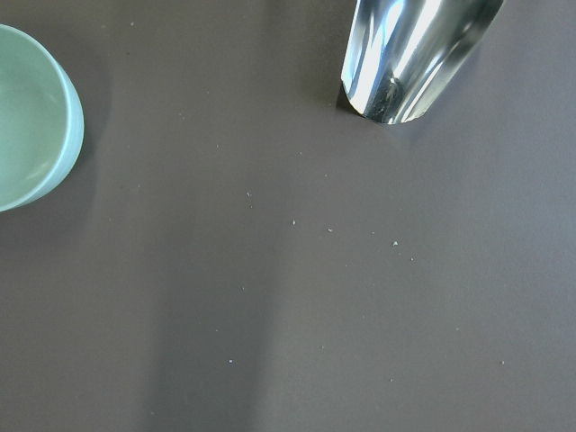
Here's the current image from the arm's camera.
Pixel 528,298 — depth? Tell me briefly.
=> That's 32.5 centimetres.
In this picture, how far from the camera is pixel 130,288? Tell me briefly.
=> Roughly 34.2 centimetres.
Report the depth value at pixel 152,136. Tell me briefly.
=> It's roughly 34.2 centimetres from the lens.
